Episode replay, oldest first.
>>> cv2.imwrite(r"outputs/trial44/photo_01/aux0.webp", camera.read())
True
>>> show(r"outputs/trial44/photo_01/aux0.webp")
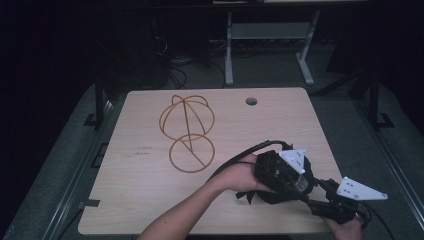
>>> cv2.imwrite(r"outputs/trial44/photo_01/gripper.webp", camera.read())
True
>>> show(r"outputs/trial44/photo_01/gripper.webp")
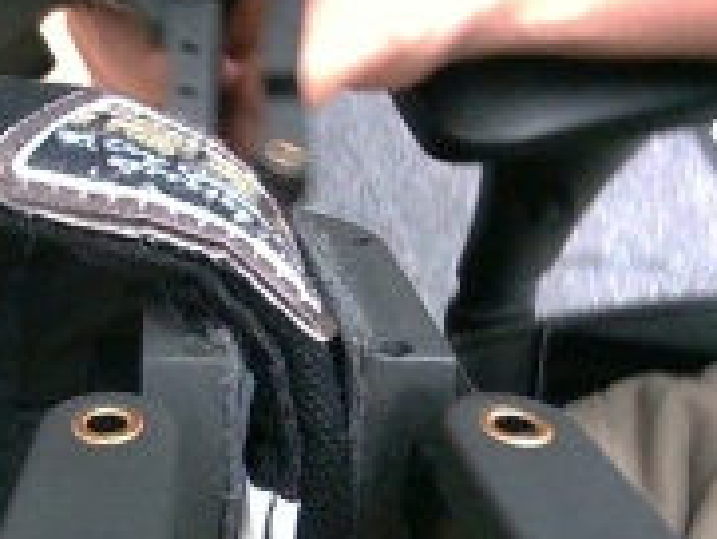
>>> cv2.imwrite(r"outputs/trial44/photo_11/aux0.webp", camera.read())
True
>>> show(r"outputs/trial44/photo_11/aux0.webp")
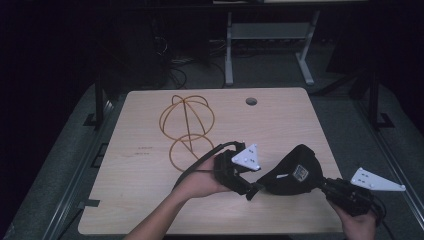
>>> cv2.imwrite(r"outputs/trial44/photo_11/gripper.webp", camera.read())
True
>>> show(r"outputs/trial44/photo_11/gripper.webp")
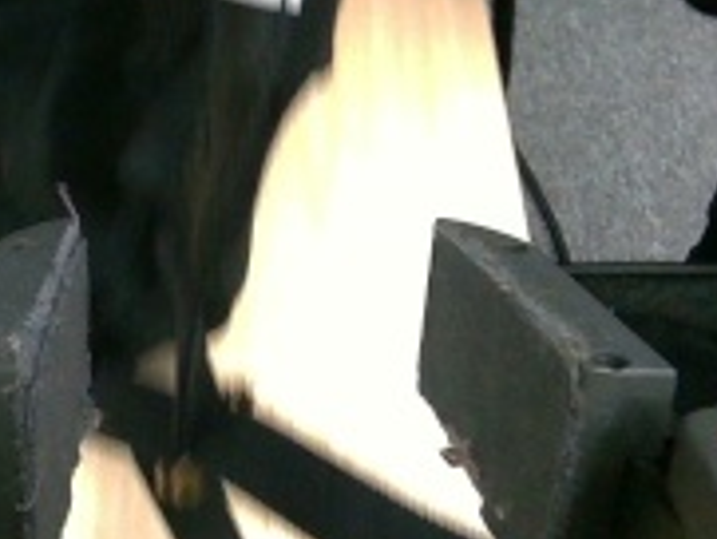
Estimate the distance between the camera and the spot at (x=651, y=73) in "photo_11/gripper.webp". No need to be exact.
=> Looking through the camera, the spot at (x=651, y=73) in "photo_11/gripper.webp" is about 115 cm away.
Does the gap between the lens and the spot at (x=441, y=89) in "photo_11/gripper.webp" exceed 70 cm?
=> nope
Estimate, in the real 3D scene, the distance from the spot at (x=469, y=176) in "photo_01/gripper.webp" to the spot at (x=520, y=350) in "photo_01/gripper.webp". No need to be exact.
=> A string stretched from the spot at (x=469, y=176) in "photo_01/gripper.webp" to the spot at (x=520, y=350) in "photo_01/gripper.webp" would measure 61 cm.
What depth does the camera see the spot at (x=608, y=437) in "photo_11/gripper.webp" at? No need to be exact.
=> The camera's distance to the spot at (x=608, y=437) in "photo_11/gripper.webp" comes out to 8 cm.
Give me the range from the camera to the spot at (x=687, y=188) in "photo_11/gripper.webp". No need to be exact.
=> The depth of the spot at (x=687, y=188) in "photo_11/gripper.webp" is 107 cm.
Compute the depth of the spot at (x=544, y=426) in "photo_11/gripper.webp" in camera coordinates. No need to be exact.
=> The camera's distance to the spot at (x=544, y=426) in "photo_11/gripper.webp" comes out to 8 cm.
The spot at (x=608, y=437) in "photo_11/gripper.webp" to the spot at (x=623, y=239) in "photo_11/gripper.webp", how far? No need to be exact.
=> Between the spot at (x=608, y=437) in "photo_11/gripper.webp" and the spot at (x=623, y=239) in "photo_11/gripper.webp", the distance is 99 cm.
